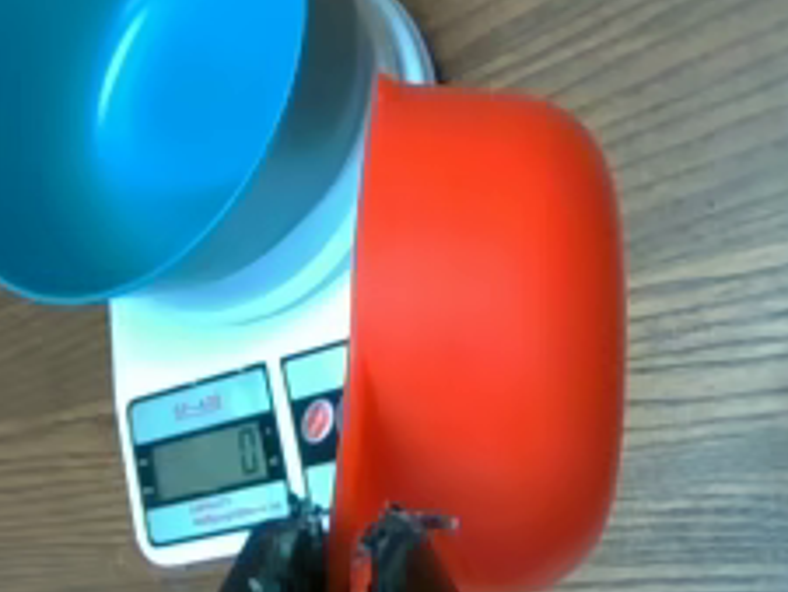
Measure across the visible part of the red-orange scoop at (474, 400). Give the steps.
True size ~ 2.7 cm
Opposite edges: (349, 389), (621, 413)
Size in the image = sqrt((621 - 349)**2 + (413 - 389)**2) = 273 px
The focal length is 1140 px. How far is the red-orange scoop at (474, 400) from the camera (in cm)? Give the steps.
Distance from the camera = focal length * true size / size in the image = 1140 * 2.7 / 273 = 11.3 cm
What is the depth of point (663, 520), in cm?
34.3
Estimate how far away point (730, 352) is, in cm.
34.5
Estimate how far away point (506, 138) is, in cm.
11.6
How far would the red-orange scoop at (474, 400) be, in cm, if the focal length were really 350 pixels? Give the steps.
Distance from the camera = focal length * true size / size in the image = 350 * 2.7 / 273 = 3.5 cm
